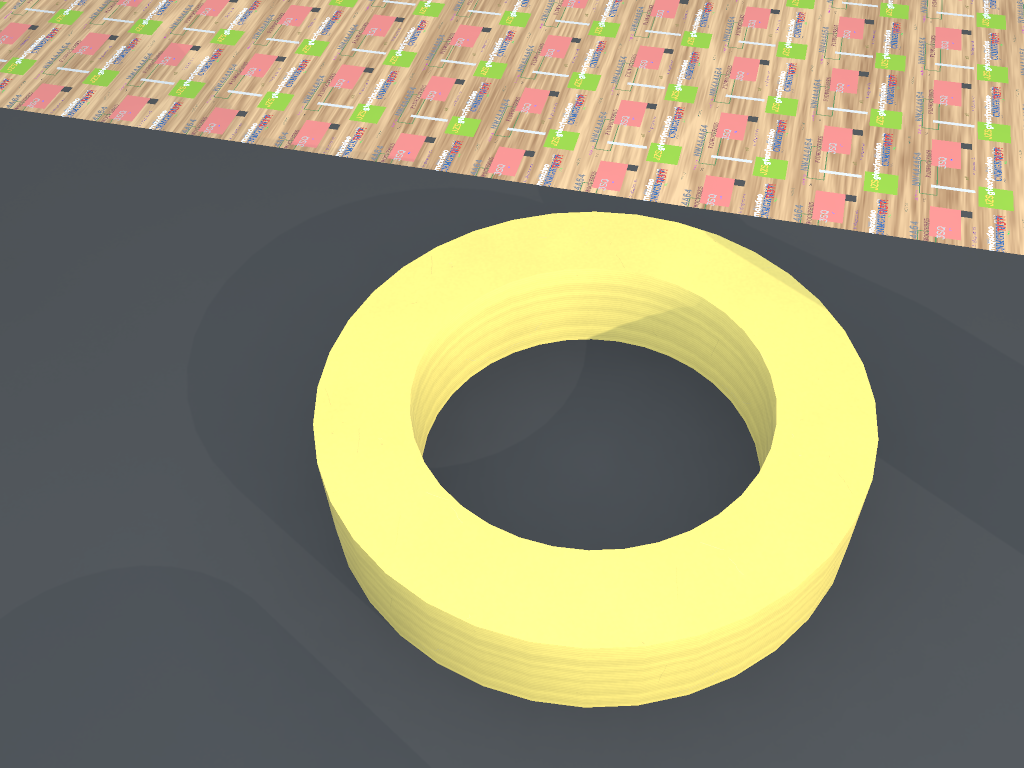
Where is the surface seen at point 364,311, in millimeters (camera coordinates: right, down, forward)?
(-33, -16, 245)

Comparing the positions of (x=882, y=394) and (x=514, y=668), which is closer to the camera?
(x=514, y=668)

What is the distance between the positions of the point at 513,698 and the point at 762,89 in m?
1.589

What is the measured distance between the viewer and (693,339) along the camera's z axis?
25.6cm

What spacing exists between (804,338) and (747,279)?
0.021 metres

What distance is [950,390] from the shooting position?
256mm

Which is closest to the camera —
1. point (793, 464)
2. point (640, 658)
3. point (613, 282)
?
point (640, 658)

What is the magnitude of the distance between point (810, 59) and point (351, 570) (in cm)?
166.0

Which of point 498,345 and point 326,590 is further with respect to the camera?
point 498,345

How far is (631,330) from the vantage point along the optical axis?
26.5 cm

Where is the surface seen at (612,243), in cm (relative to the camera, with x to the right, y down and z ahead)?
(2.4, -3.3, 25.7)

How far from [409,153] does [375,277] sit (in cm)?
134.5

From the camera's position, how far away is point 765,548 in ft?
0.661

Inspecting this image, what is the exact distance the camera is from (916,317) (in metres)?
0.271

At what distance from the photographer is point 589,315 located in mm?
264

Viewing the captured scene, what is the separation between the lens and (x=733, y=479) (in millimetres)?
241

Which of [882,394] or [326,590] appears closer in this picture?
[326,590]

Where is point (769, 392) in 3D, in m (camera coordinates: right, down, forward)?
(0.055, 0.002, 0.231)

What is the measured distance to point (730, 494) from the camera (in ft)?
0.783

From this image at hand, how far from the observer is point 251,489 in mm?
244

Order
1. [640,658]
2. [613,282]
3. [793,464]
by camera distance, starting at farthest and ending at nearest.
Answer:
1. [613,282]
2. [793,464]
3. [640,658]

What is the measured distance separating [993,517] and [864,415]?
4.0cm

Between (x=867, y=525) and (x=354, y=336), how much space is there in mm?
118
